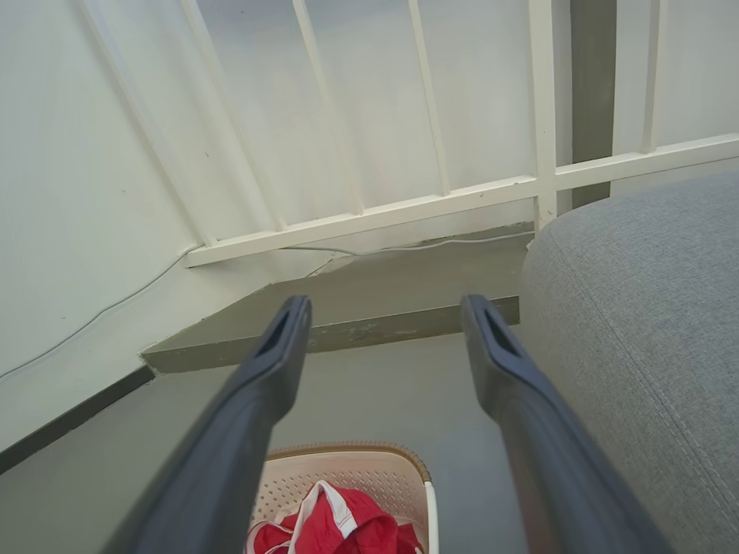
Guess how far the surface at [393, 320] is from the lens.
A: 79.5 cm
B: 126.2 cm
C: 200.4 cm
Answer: A
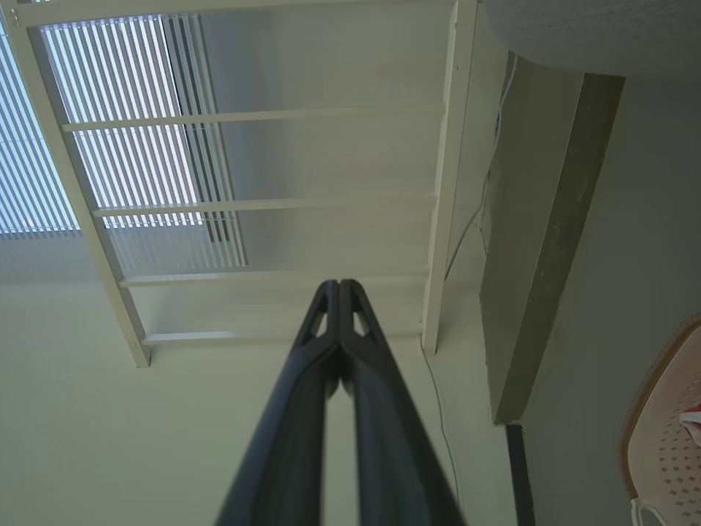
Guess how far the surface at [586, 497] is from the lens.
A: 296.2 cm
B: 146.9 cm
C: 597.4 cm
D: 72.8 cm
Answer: D
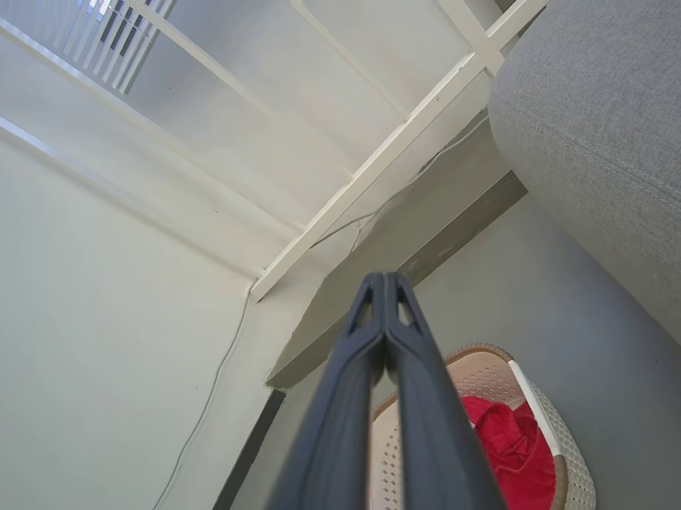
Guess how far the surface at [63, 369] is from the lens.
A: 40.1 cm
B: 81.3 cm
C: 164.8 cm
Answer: B
